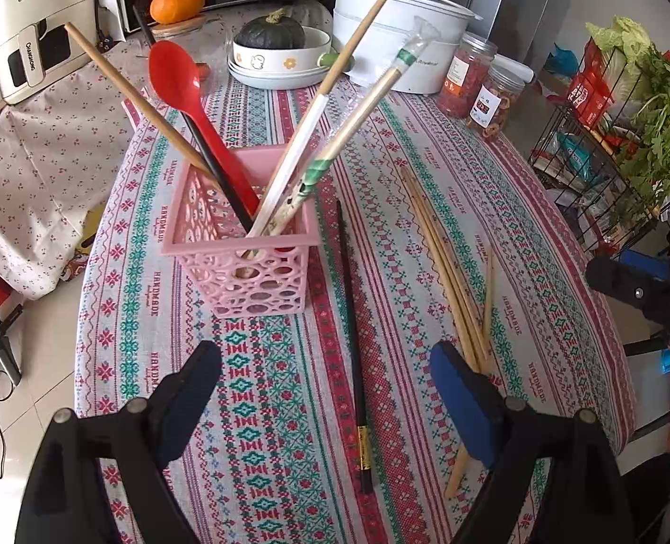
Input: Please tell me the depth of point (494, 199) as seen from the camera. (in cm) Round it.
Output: Approximately 31 cm.
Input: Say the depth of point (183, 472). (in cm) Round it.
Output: I'd estimate 14 cm.
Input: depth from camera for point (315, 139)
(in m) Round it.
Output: About 0.31 m from the camera.
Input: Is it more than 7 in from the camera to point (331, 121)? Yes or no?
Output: Yes
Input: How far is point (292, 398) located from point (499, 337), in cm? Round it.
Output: Roughly 18 cm.
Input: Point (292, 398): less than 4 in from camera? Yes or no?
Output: No
